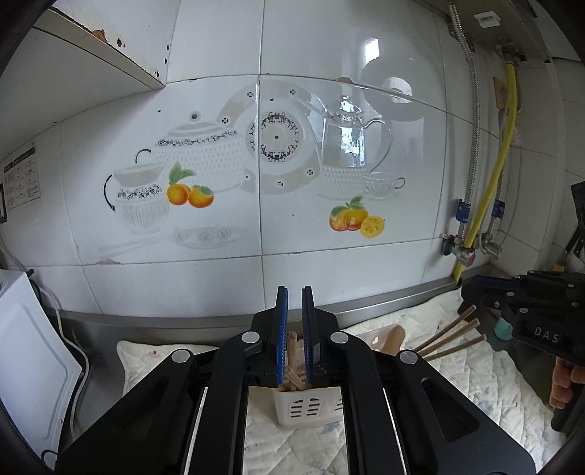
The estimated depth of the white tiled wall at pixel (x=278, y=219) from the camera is 309 millimeters.
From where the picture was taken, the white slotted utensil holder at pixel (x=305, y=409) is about 227 millimeters away.
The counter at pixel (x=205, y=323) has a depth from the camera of 329 millimeters.
